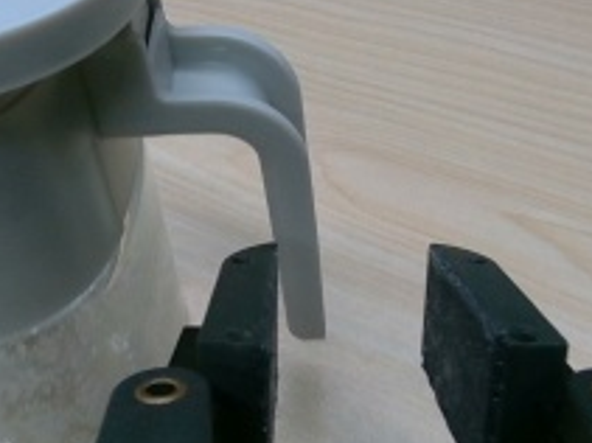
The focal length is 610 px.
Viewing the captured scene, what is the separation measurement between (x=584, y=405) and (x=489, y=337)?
0.50 inches

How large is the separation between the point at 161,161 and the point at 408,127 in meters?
0.095

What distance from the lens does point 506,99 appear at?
0.252 meters

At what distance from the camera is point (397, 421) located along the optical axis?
0.154 m

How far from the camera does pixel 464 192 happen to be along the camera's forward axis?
0.214m

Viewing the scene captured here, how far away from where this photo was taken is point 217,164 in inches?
8.89

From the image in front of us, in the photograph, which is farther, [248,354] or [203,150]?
[203,150]

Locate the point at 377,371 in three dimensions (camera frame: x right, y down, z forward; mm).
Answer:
(22, 41, 165)

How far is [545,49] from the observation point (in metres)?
0.278

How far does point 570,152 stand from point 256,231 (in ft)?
0.399

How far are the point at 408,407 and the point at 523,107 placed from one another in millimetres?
145

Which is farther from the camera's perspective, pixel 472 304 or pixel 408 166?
pixel 408 166

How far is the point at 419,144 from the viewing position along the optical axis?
232mm

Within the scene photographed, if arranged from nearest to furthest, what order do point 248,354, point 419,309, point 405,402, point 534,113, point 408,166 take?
point 248,354
point 405,402
point 419,309
point 408,166
point 534,113

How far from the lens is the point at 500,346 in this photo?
72 mm

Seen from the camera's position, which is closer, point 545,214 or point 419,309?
point 419,309

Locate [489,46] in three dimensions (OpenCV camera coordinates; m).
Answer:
(0.088, -0.079, 0.280)

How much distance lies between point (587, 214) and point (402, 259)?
0.222ft

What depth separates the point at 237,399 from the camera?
0.072m

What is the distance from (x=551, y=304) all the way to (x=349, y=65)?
0.459ft

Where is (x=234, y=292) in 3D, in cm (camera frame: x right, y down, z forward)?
(-0.9, 1.0, 8.5)

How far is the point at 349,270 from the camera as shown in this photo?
0.190 m

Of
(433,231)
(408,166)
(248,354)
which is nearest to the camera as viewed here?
(248,354)
